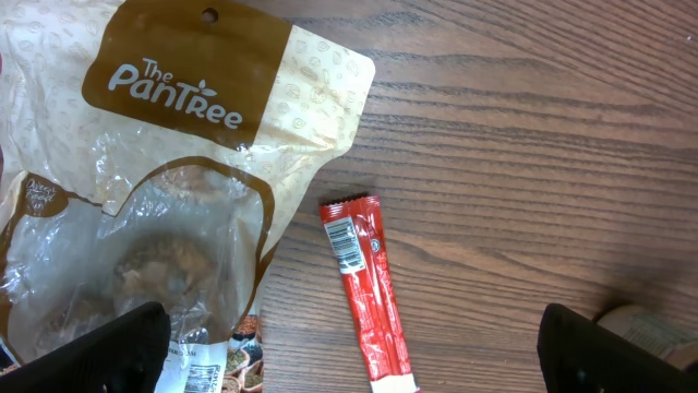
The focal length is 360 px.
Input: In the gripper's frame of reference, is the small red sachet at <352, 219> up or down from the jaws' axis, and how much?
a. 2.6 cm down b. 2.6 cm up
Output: a
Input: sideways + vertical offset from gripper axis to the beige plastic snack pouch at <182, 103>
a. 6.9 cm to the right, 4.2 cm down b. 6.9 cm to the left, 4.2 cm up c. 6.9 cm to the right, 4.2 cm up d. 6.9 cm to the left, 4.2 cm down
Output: b
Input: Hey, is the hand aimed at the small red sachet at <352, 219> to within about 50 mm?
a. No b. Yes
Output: b
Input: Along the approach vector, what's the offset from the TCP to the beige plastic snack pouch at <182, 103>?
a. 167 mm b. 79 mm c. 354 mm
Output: b
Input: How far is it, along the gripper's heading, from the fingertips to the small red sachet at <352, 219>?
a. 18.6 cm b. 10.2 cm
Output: b
